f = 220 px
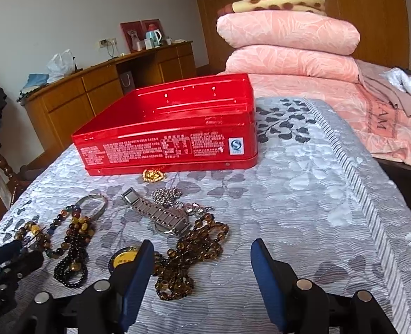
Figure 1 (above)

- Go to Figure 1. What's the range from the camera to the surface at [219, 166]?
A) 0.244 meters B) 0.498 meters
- A
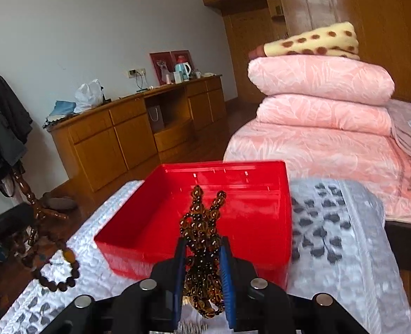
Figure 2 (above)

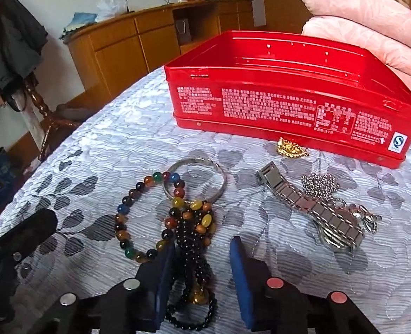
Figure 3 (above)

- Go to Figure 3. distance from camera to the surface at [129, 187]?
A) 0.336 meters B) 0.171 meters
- B
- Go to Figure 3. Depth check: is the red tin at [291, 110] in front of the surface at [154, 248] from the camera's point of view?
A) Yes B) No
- B
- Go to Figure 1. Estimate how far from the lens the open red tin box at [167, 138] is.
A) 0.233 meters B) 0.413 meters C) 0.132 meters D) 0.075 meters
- A
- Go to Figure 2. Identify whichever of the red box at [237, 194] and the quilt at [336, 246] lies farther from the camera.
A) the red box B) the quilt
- A
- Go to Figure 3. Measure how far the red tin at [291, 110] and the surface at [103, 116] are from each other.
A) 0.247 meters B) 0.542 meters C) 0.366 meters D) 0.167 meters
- A
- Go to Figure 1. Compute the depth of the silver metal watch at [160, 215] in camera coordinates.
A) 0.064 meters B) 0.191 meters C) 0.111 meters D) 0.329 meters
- B
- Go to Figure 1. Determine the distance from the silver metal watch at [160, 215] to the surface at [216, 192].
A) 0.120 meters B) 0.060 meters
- B
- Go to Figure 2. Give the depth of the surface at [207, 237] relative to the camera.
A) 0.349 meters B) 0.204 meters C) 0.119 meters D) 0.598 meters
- C
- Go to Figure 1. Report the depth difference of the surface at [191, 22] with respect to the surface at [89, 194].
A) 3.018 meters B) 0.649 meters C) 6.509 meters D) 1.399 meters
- A
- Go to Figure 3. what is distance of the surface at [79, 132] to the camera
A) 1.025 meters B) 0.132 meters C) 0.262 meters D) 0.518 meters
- C
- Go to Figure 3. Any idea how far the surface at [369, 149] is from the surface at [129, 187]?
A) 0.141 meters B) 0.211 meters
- B
